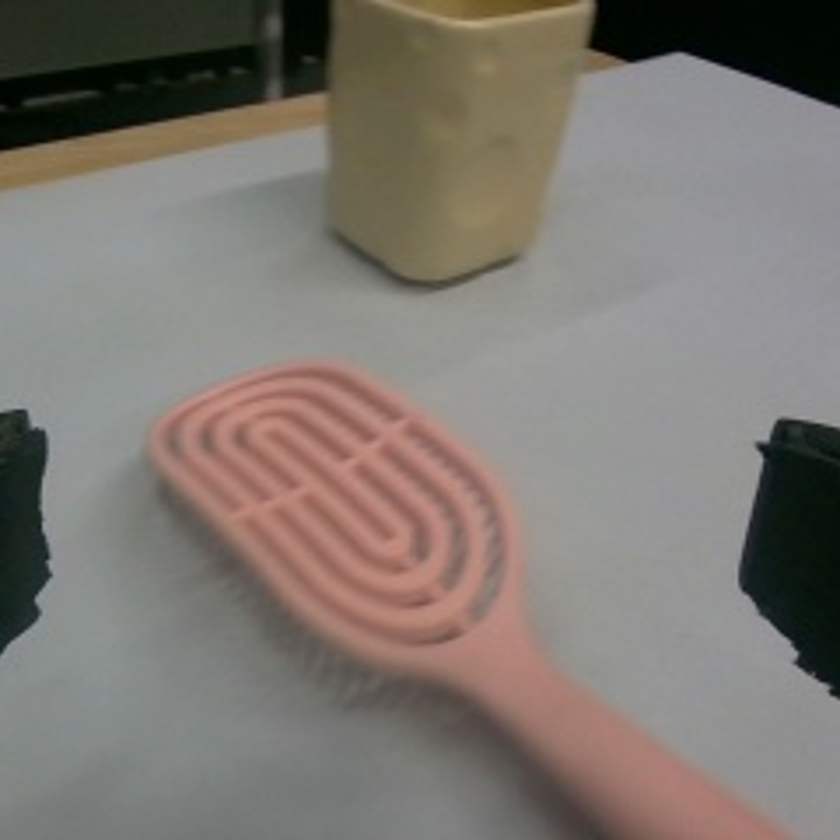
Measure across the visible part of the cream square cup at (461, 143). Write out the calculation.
True size ≈ 9.8 cm
Edge pixels: (330, 143), (561, 143)
Size in pixels = 561 − 330 = 231 px
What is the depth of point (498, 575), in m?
0.193
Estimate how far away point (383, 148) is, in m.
0.307
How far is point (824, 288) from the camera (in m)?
0.356
